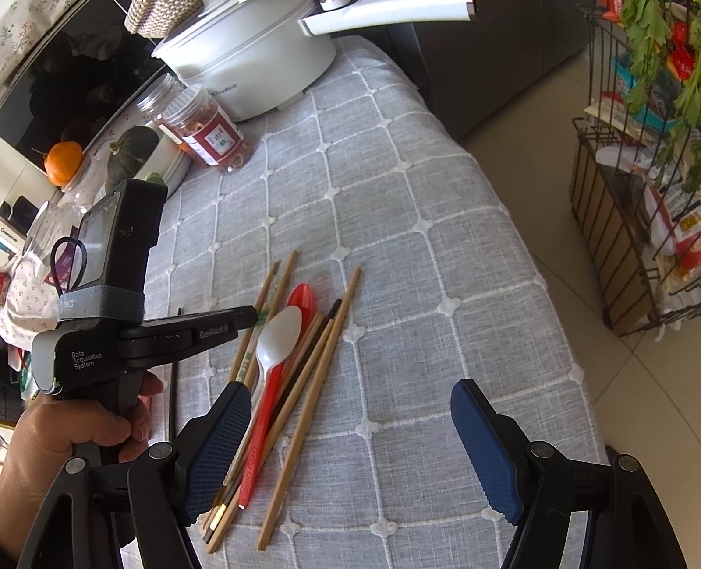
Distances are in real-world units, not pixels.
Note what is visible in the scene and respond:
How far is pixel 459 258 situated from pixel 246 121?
377 mm

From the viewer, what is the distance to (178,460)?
0.067m

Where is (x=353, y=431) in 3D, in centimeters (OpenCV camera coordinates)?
(0.1, 9.5, 21.1)

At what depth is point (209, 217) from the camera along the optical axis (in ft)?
1.193

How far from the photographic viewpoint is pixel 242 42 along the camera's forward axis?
0.284m

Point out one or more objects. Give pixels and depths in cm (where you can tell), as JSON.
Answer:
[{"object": "black wire rack", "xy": [635, 219]}, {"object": "white cooker", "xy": [250, 57], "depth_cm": 30.6}]

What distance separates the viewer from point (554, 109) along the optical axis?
59.5 cm

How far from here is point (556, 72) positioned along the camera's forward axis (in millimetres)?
641

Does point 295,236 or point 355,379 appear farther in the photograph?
point 295,236

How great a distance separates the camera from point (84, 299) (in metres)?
0.119

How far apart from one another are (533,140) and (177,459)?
2.588ft

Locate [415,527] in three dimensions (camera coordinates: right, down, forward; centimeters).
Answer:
(4.1, 15.1, 16.7)

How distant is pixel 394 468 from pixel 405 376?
0.212 ft

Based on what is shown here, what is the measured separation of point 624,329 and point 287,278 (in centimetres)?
46.2

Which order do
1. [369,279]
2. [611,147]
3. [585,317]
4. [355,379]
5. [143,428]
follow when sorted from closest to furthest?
[143,428], [355,379], [369,279], [611,147], [585,317]

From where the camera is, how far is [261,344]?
0.249 meters

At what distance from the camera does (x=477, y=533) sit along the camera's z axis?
0.151m

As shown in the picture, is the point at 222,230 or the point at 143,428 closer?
the point at 143,428
